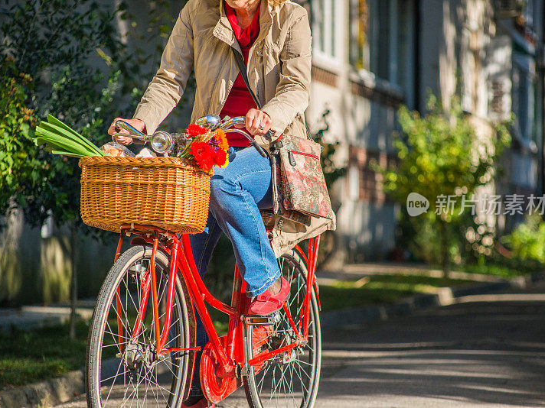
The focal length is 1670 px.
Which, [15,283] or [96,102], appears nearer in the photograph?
[96,102]

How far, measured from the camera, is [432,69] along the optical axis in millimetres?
40193

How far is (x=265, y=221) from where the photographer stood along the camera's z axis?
8.20m

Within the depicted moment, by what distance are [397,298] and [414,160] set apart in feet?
21.0

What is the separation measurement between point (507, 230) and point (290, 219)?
131ft

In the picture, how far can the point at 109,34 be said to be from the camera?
12475 millimetres

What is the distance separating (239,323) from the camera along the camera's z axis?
7887mm

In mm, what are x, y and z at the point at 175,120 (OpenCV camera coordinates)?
(-1295, -1121, 22279)

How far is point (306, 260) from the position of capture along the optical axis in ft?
29.9

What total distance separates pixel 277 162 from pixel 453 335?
929 centimetres

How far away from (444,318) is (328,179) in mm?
3266

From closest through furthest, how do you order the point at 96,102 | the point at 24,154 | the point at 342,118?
the point at 24,154, the point at 96,102, the point at 342,118

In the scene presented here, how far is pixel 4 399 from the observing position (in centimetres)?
930

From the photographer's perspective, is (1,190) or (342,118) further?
(342,118)

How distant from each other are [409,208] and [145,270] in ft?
79.2

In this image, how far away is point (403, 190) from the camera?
28.6 m

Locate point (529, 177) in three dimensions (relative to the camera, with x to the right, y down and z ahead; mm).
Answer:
(8670, -892, 56262)

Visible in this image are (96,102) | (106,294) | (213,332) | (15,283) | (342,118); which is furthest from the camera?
(342,118)

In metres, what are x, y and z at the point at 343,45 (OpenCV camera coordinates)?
(1.41, -3.15, 33.10)

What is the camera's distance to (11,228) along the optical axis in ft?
56.1

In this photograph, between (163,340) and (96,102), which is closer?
(163,340)

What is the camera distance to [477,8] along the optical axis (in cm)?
4629

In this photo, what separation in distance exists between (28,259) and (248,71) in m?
10.1
